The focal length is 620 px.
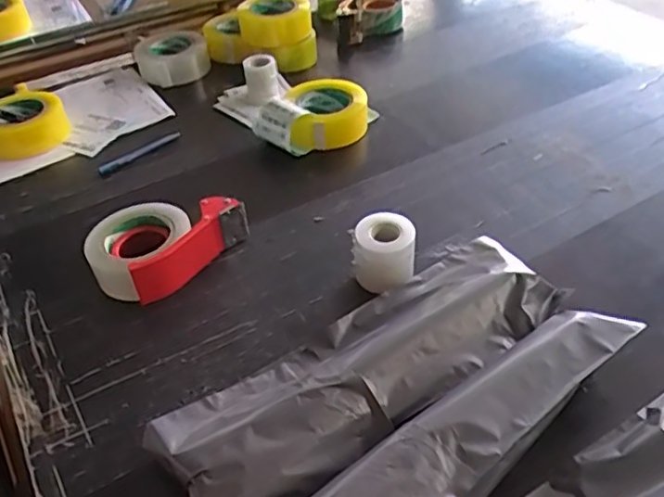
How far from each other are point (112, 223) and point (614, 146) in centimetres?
67.0

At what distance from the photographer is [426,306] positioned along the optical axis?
61.6 centimetres

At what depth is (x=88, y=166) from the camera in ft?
2.96

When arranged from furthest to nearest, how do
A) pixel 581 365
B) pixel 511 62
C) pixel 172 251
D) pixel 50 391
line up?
pixel 511 62 → pixel 172 251 → pixel 50 391 → pixel 581 365

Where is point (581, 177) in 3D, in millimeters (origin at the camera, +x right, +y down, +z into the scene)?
(326, -93, 817)

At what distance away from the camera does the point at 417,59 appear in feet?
3.72

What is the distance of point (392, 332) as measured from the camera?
0.59m

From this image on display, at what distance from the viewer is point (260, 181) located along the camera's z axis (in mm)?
906

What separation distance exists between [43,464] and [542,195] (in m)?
0.64

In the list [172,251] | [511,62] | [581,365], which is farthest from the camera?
[511,62]

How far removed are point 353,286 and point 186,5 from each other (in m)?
0.77

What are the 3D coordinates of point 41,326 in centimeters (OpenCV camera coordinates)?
(-31.5, 8.5, 67.6)

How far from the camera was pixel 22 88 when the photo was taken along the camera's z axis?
1.11 meters

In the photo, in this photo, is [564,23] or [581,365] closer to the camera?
[581,365]

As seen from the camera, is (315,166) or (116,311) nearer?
(116,311)

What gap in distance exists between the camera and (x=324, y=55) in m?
1.19

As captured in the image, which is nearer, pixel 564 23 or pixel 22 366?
pixel 22 366

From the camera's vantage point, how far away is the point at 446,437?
0.49m

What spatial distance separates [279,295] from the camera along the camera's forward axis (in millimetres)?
688

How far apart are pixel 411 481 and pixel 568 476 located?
0.431ft

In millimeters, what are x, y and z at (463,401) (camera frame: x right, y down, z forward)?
(109, 127, 517)

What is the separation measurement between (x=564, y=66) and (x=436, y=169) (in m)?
0.38

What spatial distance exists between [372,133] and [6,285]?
1.751 ft
